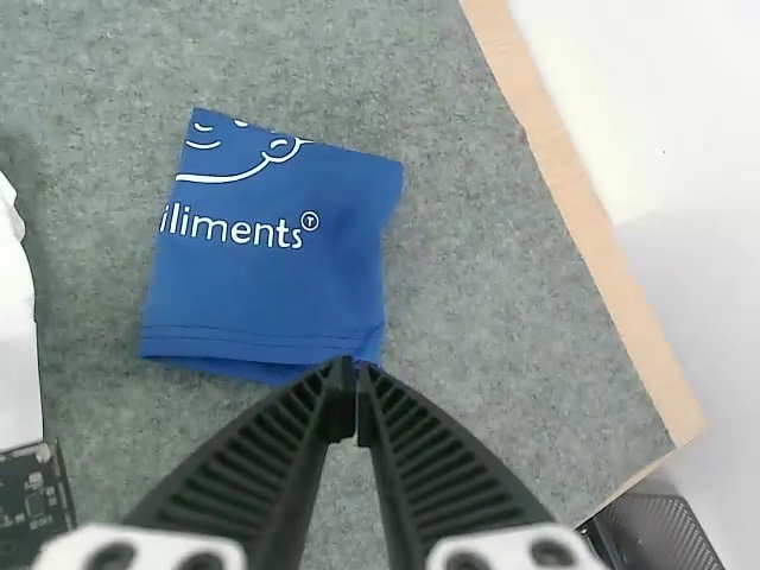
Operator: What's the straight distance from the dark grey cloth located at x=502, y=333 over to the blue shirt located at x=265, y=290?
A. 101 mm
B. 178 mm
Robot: B.
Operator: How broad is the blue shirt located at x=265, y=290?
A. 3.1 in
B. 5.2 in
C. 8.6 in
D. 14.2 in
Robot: B.
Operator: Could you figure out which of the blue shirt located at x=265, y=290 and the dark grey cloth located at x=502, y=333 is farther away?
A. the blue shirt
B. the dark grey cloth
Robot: B.
